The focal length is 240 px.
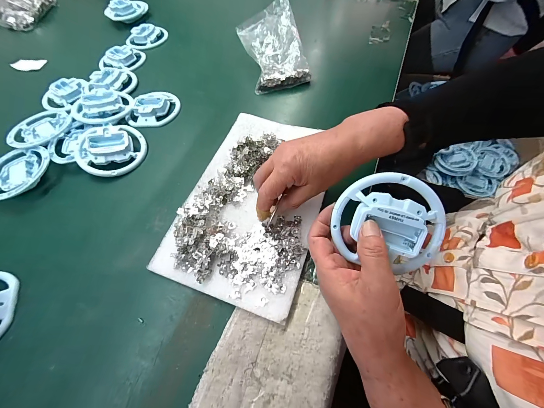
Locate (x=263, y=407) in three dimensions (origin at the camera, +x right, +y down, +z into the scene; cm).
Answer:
(-0.8, 19.8, 23.4)

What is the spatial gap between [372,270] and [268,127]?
1.019 feet

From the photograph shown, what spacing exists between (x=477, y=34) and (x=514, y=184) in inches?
34.27

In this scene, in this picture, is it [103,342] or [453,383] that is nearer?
[453,383]

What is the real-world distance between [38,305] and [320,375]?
1.141 ft

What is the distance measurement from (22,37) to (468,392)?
1227mm

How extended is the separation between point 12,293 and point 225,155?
33.0cm

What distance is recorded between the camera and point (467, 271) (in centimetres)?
29.2

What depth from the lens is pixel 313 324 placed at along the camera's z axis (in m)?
0.27

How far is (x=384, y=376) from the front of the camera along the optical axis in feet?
0.64

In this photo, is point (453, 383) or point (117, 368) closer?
point (453, 383)

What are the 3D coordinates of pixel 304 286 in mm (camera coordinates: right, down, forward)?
(39, 100, 289)

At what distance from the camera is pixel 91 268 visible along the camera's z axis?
32.3cm

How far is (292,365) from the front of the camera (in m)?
0.25

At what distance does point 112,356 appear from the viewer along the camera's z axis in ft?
0.89

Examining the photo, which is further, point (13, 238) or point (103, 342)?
point (13, 238)

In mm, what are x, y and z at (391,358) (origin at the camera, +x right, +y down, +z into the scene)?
(96, 124, 192)

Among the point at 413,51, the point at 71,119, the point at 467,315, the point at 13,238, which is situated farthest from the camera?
the point at 413,51

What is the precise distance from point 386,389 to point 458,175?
756 millimetres

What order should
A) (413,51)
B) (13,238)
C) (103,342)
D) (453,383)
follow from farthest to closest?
1. (413,51)
2. (13,238)
3. (103,342)
4. (453,383)

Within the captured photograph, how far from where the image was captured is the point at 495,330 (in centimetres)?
21.1

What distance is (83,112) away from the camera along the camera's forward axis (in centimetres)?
44.1

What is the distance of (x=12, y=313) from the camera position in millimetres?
294
